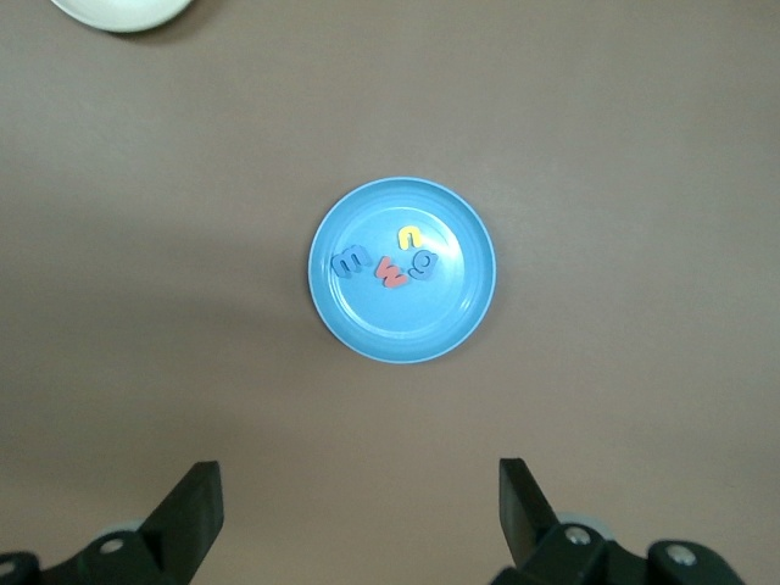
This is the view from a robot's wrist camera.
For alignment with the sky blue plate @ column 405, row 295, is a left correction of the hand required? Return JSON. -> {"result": false}
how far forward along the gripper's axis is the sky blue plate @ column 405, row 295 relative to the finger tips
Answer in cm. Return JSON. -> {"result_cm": 35.7}
